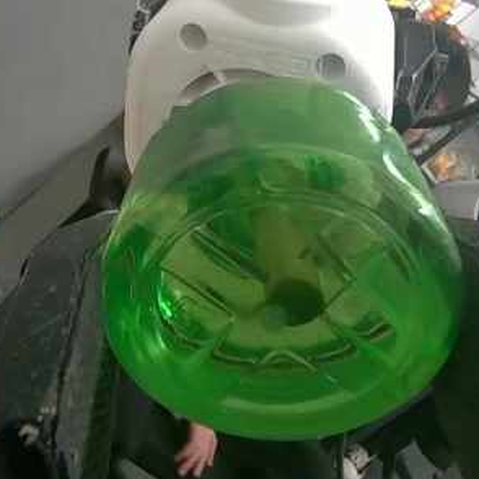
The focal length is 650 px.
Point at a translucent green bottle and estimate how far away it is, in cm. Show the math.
Location: (281, 266)
Edges: (103, 259), (458, 259)
Span in pixels = 458 − 103 = 355 px
Actual span ≈ 4.2 cm
Depth = focal length × actual span / span in pixels = 650 × 4.2 / 355 = 7.7 cm
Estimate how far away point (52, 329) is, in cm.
6.6
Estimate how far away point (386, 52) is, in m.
0.128
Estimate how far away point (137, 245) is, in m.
0.076
